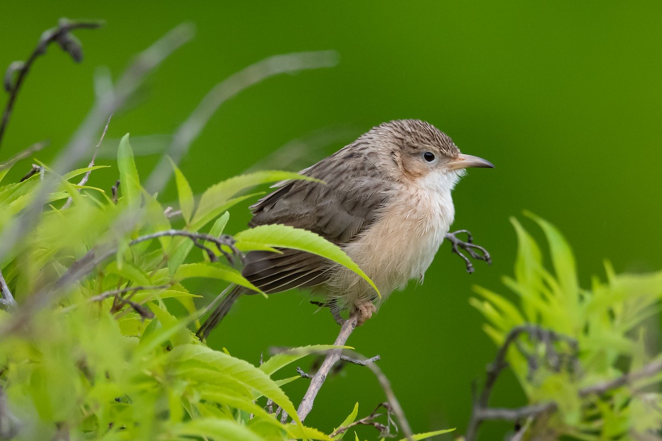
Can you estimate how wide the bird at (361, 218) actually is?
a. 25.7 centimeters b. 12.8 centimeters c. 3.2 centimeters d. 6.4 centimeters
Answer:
d. 6.4 centimeters
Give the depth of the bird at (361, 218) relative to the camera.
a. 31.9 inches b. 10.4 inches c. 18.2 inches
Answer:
c. 18.2 inches
